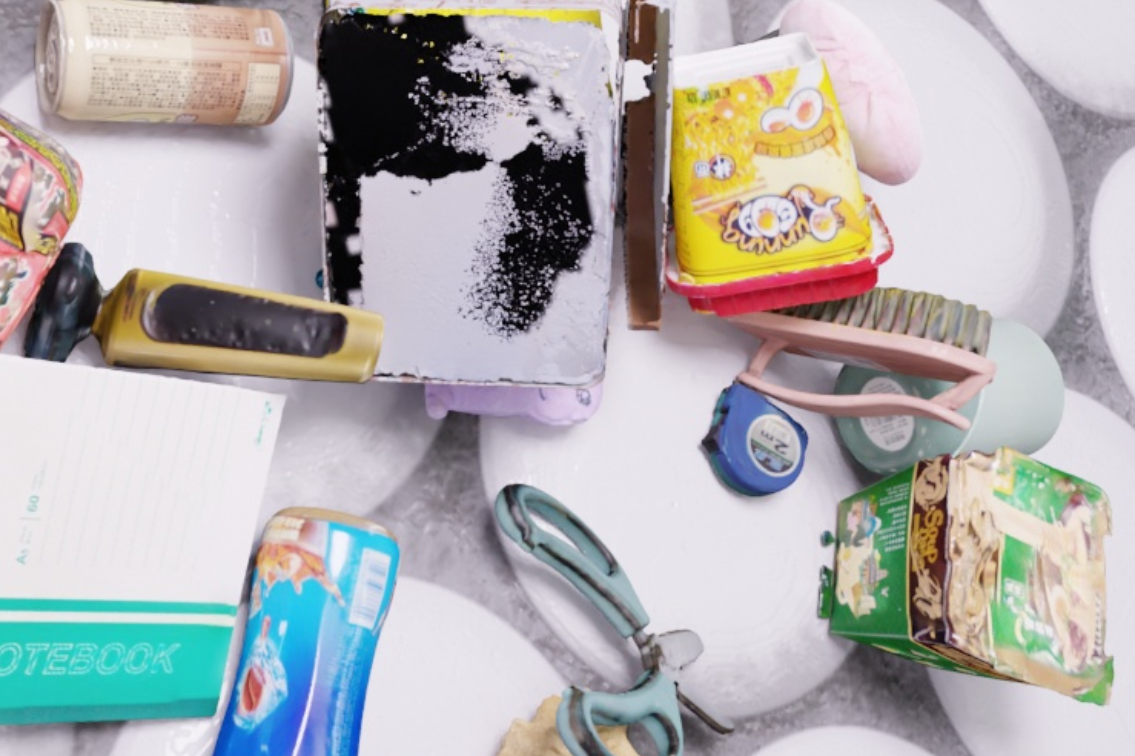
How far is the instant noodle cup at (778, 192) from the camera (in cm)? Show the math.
Opposite edges: (785, 33), (785, 309)
True span across the line of sight ≈ 14.7 cm
Apparent span = 309 - 33 = 276 px
Focal length ≈ 1410 px
Distance = focal length * true span / apparent span = 1410 * 14.7 / 276 = 75.1 cm
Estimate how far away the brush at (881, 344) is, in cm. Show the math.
Opposite edges: (727, 320), (987, 344)
True span across the line of sight ≈ 14.0 cm
Apparent span = sqrt((987 - 727)^2 + (344 - 320)^2) = 261 px
Distance = focal length * true span / apparent span = 1410 * 14.0 / 261 = 75.6 cm
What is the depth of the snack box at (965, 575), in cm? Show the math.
Opposite edges: (820, 575), (1105, 575)
True span across the line of sight ≈ 15.5 cm
Apparent span = 1105 - 820 = 285 px
Distance = focal length * true span / apparent span = 1410 * 15.5 / 285 = 76.7 cm
